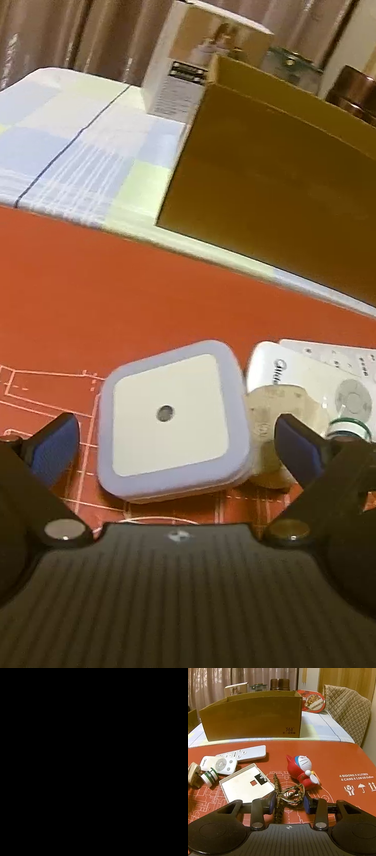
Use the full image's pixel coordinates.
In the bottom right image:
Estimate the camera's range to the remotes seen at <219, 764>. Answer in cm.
21.9 centimeters.
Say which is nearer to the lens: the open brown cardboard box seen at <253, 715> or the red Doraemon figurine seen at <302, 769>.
The red Doraemon figurine.
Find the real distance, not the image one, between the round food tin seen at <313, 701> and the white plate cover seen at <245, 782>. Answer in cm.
54.7 centimeters.
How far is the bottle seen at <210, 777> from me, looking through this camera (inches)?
7.1 inches.
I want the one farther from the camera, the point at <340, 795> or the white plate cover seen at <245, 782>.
The white plate cover seen at <245, 782>.
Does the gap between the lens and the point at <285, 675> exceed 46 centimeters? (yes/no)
Yes.
